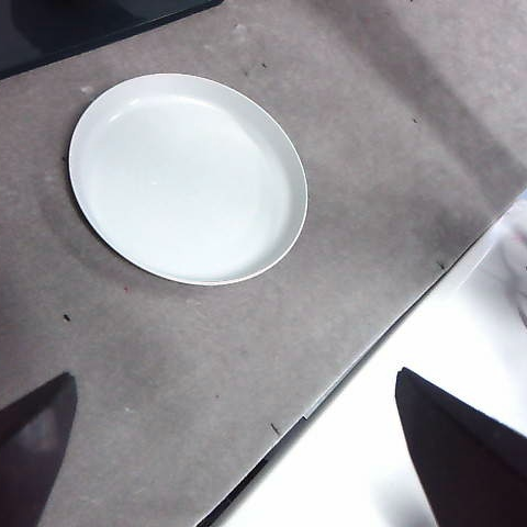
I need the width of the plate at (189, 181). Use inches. Around 7.3 inches
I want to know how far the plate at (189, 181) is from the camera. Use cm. Around 39.2 centimetres
